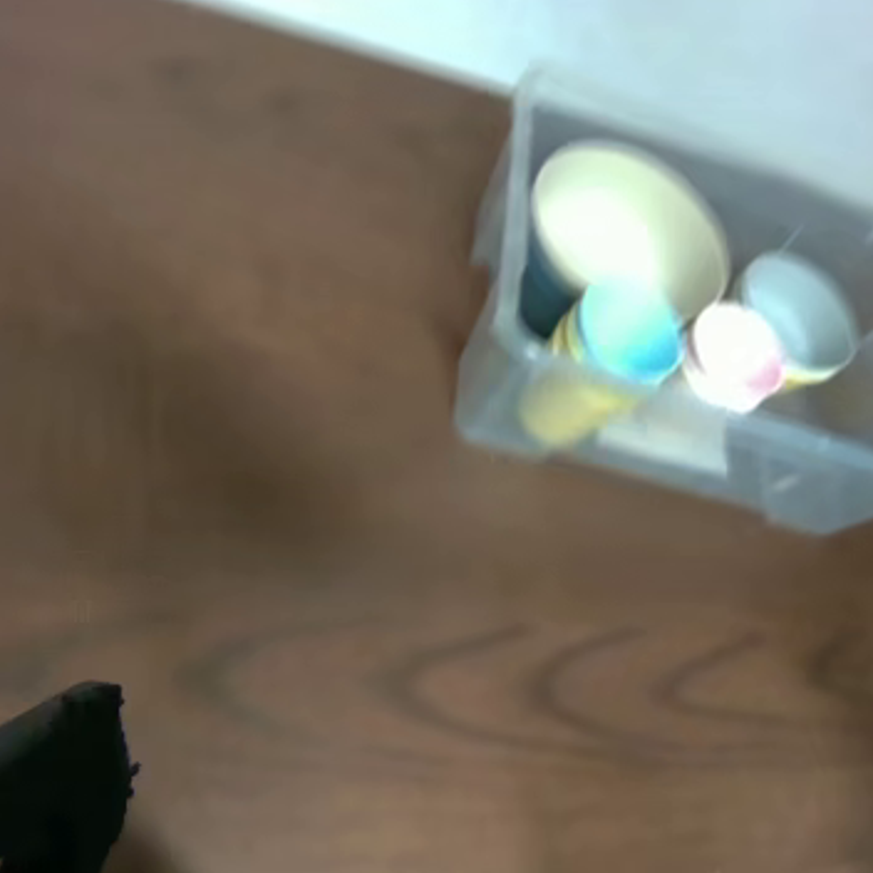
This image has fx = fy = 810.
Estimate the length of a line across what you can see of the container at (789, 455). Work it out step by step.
Physical span: about 27.1 cm
Edge pixels: (695, 492), (778, 173)
Span in pixels = sqrt((778 - 695)^2 + (492 - 173)^2) = 330 px
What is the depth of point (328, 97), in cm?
68.7
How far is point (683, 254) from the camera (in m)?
0.648
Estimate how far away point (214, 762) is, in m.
0.426
